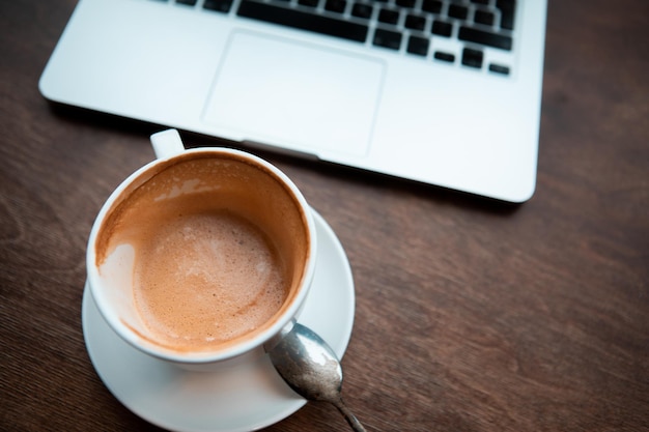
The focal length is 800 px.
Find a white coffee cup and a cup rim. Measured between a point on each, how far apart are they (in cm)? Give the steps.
White coffee cup: at (150, 250), depth: about 39.8 cm
Cup rim: at (229, 348), depth: about 34.5 cm
Gap in the image plane: about 6.1 cm
Depth gap = 39.8 - 34.5 = 5.3 cm
Straight-line distance = sqrt(gap in the image plane^2 + depth gap^2) = sqrt(6.1^2 + 5.3^2) = 8.1 cm
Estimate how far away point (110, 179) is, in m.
0.44
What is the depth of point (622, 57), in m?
0.49
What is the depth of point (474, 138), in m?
0.45
